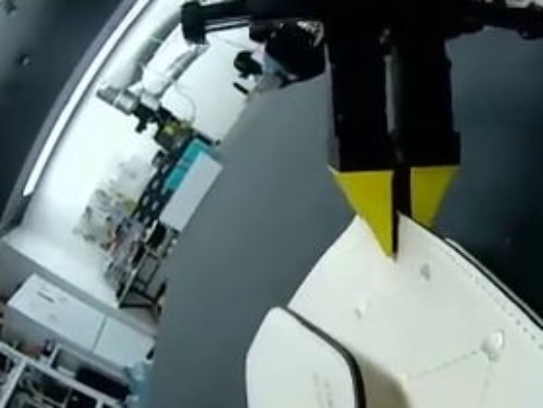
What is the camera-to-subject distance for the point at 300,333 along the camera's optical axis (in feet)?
0.578

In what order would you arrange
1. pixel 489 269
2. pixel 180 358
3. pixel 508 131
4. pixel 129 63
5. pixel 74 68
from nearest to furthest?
pixel 489 269
pixel 508 131
pixel 180 358
pixel 129 63
pixel 74 68

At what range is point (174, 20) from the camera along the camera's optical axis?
1.469 m

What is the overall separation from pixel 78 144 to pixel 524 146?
645.2 cm

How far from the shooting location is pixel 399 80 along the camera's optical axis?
6.00 inches

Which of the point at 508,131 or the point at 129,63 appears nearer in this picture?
the point at 508,131

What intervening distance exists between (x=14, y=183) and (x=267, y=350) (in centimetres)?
657.3

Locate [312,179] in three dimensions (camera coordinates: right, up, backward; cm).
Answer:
(4.9, 3.0, -50.4)

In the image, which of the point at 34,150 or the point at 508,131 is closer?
the point at 508,131

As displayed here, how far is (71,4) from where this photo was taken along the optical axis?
5169 millimetres

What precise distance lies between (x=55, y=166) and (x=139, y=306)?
2555mm

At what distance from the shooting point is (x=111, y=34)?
18.292 feet

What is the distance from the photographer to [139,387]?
3.492 m

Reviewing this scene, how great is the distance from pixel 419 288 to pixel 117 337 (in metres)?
5.351

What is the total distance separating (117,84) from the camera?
160.5 cm

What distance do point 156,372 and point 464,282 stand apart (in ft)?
2.367

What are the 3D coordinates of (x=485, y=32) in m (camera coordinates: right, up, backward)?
(0.190, 0.176, -0.332)

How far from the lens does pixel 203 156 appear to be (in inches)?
67.85

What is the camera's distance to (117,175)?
5.879 m

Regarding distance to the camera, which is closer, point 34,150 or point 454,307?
point 454,307

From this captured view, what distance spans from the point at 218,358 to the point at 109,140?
6.002 metres

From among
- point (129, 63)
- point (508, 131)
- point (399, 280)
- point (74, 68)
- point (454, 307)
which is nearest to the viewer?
point (454, 307)

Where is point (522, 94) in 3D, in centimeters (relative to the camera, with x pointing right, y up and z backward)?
(15.9, 8.2, -23.2)
